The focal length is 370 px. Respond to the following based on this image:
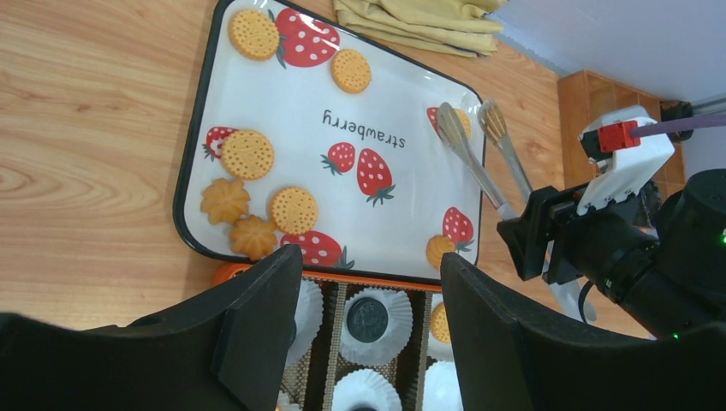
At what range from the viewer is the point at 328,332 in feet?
1.114

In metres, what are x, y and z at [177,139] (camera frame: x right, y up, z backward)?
(-0.171, 0.063, -0.327)

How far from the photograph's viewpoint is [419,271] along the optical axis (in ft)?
1.446

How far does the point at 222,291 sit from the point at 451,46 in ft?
1.594

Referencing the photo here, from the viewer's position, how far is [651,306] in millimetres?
251

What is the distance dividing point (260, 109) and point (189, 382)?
33.6cm

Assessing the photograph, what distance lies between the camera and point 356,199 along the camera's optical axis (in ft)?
1.343

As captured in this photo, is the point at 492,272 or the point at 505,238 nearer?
the point at 505,238

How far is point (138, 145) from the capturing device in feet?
1.018

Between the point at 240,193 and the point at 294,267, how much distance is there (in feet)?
0.745

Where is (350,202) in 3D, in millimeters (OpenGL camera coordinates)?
(-21, 8, -405)

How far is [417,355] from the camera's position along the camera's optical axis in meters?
0.388

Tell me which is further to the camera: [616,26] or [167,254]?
[616,26]

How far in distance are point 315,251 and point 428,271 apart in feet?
0.485

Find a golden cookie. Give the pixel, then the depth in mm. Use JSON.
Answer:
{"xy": [462, 120], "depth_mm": 488}

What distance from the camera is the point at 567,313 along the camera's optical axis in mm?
357

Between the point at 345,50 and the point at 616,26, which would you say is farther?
the point at 616,26

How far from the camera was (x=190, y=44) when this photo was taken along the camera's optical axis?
338mm
